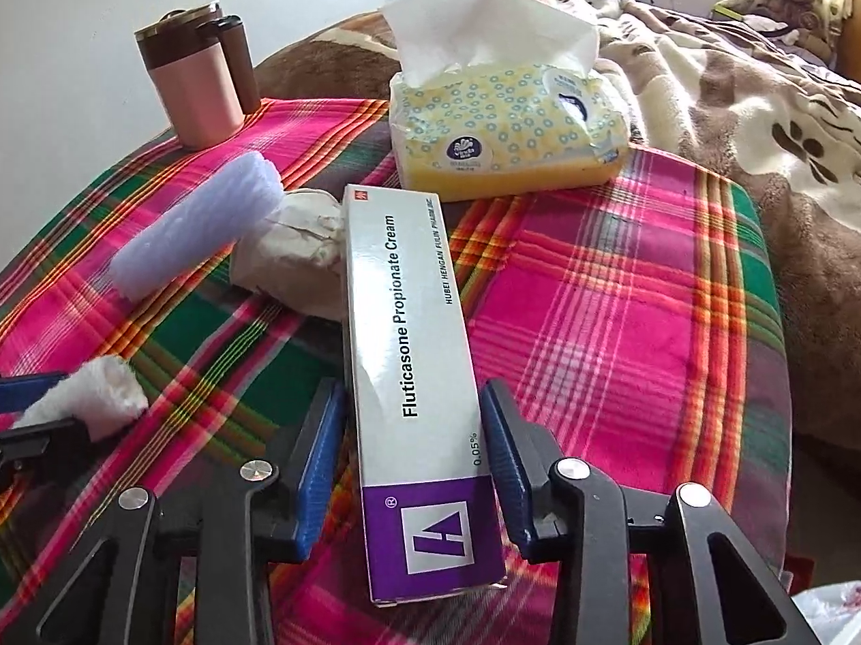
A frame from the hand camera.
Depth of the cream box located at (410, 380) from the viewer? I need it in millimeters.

113 millimeters or so.

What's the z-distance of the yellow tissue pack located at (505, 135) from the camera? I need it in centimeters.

Maybe 19.9 centimeters.

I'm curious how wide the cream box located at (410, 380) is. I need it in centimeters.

Probably around 3.5 centimeters.

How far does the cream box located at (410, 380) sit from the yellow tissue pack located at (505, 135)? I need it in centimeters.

The distance is about 14.2 centimeters.

